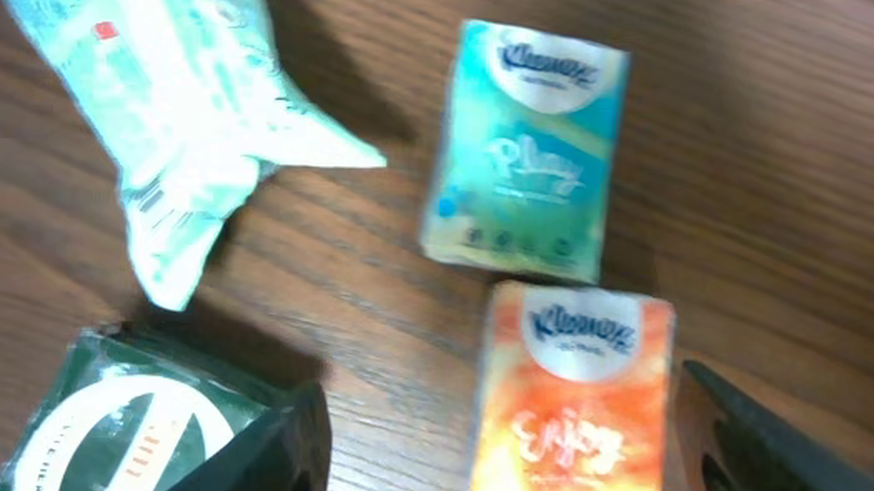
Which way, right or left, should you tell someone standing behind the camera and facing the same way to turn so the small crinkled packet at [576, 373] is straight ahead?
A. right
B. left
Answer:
A
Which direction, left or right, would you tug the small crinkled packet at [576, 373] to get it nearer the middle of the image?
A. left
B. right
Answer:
A
